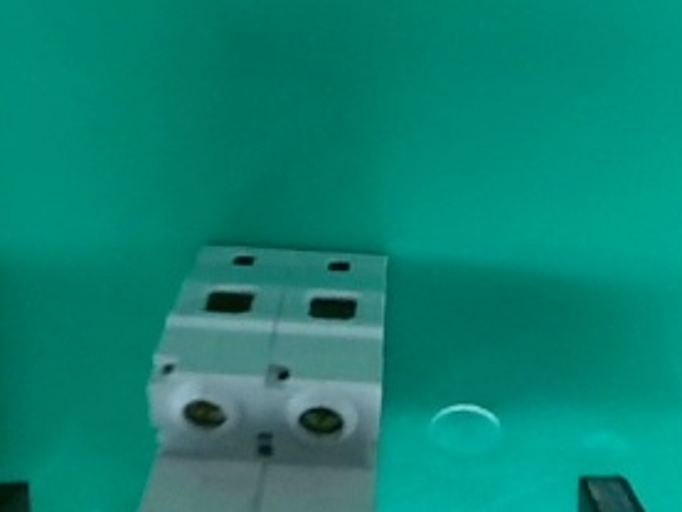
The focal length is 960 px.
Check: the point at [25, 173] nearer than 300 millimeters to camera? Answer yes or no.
yes

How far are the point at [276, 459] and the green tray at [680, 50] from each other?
It comes to 94 millimeters.

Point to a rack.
I can't answer that: there isn't a rack in the photo.

